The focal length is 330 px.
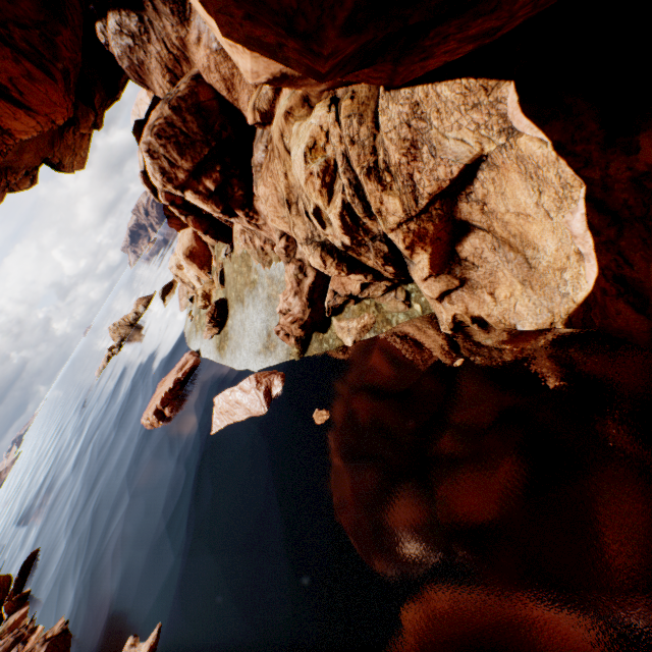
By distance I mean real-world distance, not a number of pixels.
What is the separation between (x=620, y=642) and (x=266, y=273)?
10.4 meters

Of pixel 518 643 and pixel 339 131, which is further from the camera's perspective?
pixel 339 131

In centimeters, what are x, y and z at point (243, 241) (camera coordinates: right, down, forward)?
(-282, -289, 1123)

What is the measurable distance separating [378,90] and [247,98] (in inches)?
136

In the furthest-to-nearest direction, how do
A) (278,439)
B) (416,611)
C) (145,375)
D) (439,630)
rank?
(145,375)
(278,439)
(416,611)
(439,630)

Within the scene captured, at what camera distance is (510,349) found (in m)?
5.25

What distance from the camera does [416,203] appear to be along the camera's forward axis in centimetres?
476

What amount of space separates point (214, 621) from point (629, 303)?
984cm

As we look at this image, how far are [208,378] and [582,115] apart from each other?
14628 mm

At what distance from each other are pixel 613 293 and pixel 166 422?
57.5 ft

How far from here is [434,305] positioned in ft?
19.2

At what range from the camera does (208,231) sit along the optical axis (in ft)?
42.0

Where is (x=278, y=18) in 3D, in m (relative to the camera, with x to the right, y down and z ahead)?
(-0.24, -1.56, 1.66)

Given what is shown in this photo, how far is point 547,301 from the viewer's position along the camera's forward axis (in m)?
4.79

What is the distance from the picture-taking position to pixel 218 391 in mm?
13180

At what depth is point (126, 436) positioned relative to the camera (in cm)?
2073

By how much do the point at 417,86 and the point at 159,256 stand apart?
85.1 meters

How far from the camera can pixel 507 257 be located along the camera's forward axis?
4.95 m

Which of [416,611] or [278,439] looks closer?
[416,611]

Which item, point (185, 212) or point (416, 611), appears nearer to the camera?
point (416, 611)

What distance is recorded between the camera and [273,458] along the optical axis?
8484 mm

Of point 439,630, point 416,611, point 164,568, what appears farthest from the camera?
point 164,568

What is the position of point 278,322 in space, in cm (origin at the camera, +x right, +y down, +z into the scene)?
(-142, -11, 976)
